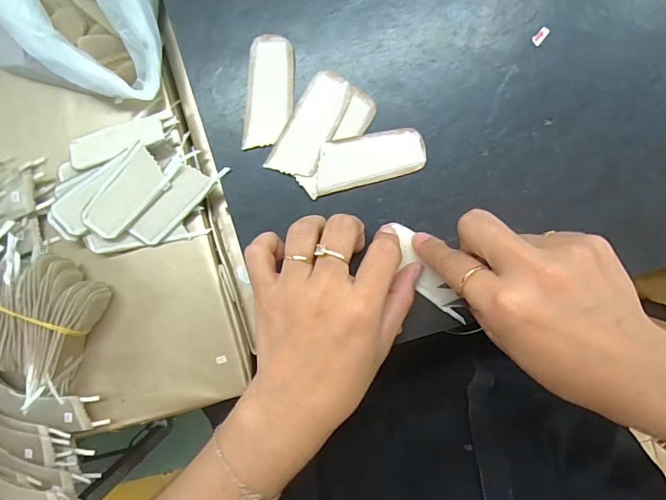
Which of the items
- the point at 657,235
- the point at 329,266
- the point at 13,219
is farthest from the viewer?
the point at 13,219

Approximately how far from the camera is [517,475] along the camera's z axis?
0.312 meters

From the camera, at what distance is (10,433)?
30.5 centimetres

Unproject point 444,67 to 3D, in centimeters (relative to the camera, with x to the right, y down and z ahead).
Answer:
(7.1, -11.7, 27.2)

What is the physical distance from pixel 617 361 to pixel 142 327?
0.301 meters

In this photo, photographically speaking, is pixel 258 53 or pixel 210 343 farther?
pixel 210 343

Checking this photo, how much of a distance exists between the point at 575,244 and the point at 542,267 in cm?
2.7

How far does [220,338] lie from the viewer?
31.2 cm

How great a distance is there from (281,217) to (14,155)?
0.213 meters

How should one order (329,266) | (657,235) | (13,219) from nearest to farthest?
(329,266), (657,235), (13,219)

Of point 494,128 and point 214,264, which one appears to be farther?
point 214,264

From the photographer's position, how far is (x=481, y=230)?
22.1 centimetres

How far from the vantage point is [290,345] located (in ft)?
0.761

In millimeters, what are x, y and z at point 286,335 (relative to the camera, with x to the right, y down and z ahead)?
(-26, 47, 233)

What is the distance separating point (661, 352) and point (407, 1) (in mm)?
245

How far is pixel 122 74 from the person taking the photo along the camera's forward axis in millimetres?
288

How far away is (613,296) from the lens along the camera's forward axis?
0.205 metres

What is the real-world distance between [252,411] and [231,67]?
8.55 inches

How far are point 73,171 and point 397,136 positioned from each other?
0.745 ft

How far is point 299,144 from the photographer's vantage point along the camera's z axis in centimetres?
27.8

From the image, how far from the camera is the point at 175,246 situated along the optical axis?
313 millimetres

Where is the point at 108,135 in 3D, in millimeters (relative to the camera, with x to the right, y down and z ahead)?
(-158, -81, 298)

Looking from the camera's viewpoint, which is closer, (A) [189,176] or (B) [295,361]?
(B) [295,361]
